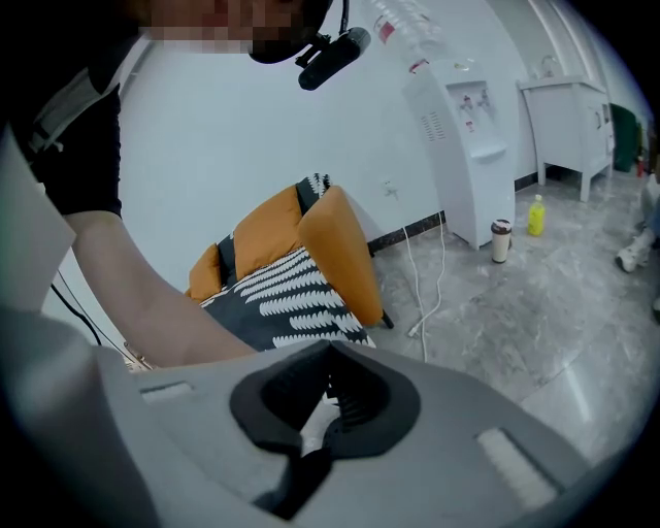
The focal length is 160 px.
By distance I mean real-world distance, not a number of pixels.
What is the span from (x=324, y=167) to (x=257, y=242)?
52.8cm

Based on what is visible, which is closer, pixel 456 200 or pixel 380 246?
pixel 456 200

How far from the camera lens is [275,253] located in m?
0.667

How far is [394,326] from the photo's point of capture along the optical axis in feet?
1.910

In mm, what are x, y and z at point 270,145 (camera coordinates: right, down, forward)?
(-330, -628, 701)

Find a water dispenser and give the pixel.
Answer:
[459,145]

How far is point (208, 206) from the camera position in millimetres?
863

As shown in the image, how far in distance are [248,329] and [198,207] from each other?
3.202 feet

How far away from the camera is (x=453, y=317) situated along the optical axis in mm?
469

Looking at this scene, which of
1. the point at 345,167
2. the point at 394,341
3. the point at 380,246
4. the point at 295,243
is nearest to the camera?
the point at 394,341

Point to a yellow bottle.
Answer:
(536, 216)

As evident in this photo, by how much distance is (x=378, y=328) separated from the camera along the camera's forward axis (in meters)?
0.610

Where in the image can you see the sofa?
[330,249]

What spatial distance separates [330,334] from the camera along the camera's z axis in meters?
0.368

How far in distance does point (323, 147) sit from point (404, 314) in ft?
2.929

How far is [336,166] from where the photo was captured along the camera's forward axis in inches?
30.04

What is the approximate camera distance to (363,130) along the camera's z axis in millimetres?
658

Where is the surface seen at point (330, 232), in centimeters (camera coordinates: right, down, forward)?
(-0.2, -6.2, 32.8)

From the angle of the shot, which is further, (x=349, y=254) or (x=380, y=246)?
(x=380, y=246)

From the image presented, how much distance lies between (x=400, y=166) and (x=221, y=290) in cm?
129.0

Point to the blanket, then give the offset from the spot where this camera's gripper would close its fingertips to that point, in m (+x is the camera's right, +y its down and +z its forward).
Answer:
(290, 294), offset (-0.108, 0.037, 0.314)
